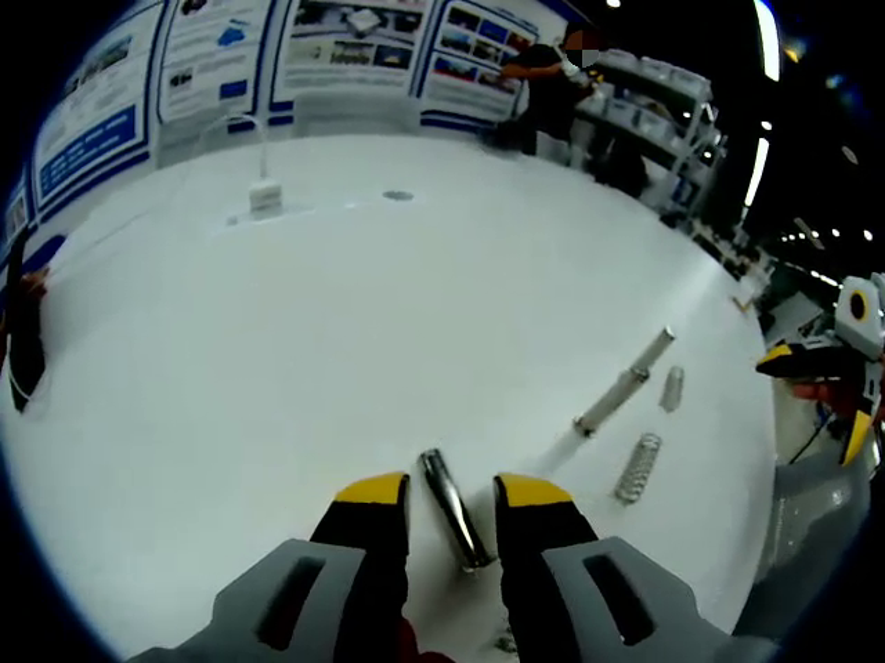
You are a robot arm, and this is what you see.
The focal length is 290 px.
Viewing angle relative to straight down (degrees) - 46 degrees
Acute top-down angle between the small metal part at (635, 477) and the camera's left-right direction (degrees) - 46 degrees
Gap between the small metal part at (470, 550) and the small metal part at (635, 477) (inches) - 3.4 inches
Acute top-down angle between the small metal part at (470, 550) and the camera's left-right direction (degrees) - 66 degrees
